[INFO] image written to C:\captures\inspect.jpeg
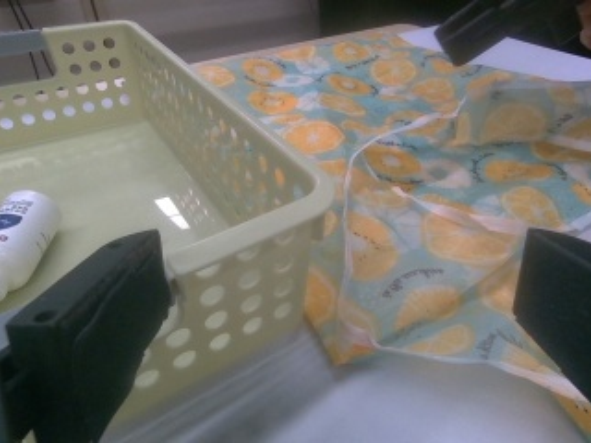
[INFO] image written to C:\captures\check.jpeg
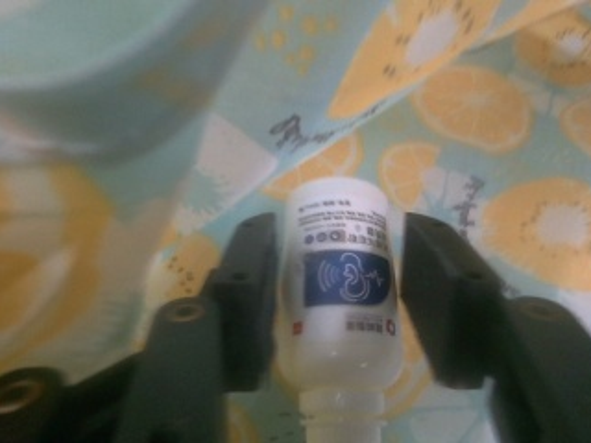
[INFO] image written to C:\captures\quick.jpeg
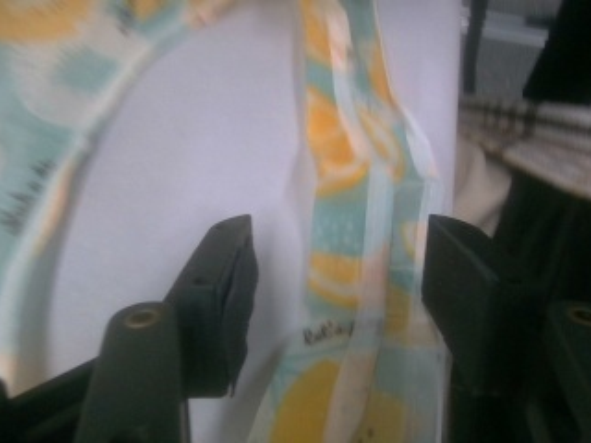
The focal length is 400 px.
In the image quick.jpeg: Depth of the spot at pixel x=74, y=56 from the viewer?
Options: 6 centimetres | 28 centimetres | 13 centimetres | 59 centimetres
13 centimetres
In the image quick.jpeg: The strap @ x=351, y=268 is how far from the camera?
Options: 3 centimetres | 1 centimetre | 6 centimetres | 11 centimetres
11 centimetres
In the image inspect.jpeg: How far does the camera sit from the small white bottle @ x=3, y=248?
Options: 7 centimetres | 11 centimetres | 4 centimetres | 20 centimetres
20 centimetres
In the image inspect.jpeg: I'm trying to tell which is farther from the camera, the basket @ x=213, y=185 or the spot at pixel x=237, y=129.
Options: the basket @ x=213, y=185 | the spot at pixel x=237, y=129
the basket @ x=213, y=185
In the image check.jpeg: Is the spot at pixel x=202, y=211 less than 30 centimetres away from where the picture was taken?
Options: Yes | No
Yes
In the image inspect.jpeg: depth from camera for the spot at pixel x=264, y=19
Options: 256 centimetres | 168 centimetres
168 centimetres
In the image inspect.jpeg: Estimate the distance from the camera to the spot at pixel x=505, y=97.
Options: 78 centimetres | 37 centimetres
37 centimetres
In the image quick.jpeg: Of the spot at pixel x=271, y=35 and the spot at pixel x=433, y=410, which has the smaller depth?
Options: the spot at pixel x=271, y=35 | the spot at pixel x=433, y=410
the spot at pixel x=433, y=410
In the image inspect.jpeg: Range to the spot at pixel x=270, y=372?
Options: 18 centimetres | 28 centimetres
18 centimetres
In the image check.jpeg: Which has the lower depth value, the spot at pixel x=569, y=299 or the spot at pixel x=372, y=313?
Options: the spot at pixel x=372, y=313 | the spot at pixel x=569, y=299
the spot at pixel x=372, y=313
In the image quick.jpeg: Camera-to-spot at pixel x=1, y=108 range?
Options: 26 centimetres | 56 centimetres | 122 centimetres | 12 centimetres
12 centimetres
